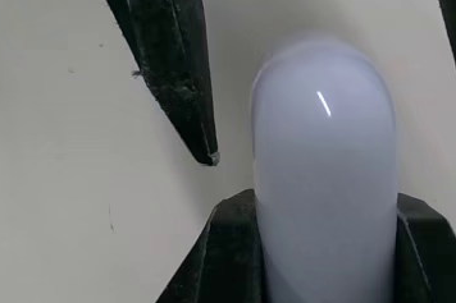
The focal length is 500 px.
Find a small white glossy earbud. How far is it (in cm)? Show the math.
Location: (325, 171)
Opposite edges: (258, 201), (396, 201)
Size in pixels = 396 - 258 = 138 px
True size: about 2.0 cm
Depth = focal length * true size / size in pixels = 500 * 2.0 / 138 = 7.2 cm
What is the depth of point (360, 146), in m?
0.068
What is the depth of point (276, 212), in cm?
7.1
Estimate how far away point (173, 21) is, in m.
0.076
